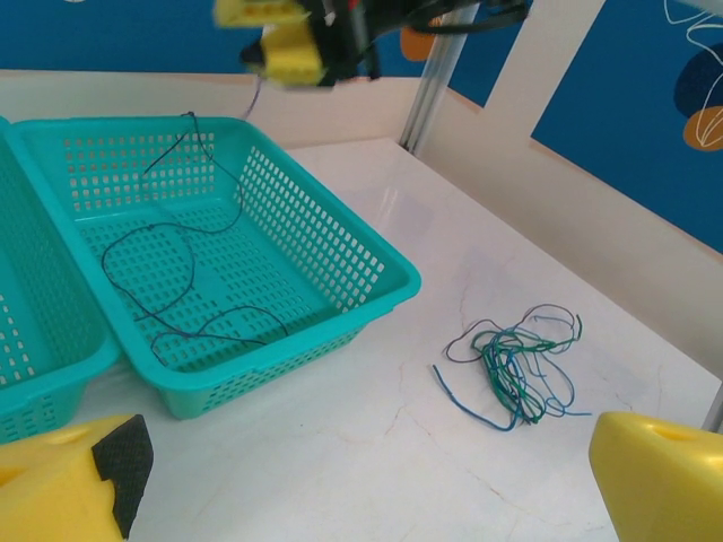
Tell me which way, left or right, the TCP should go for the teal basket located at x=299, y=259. left
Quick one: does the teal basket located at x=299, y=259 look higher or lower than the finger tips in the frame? higher
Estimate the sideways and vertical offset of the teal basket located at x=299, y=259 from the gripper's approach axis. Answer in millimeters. 77 millimeters to the left, then 141 millimeters down
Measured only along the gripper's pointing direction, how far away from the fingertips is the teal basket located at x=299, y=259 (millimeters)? 403 millimeters
